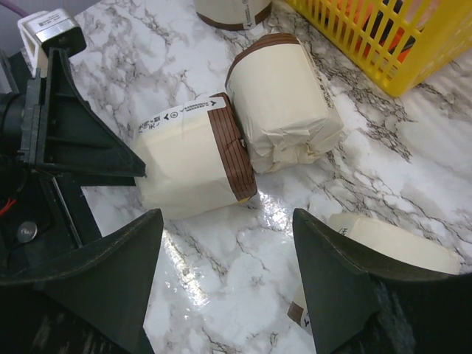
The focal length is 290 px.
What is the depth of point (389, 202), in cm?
34.0
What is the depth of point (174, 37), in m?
0.47
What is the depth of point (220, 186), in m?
0.29
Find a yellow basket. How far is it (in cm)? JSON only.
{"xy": [399, 40], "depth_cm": 30.9}
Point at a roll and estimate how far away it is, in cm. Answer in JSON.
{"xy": [190, 149], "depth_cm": 28.1}
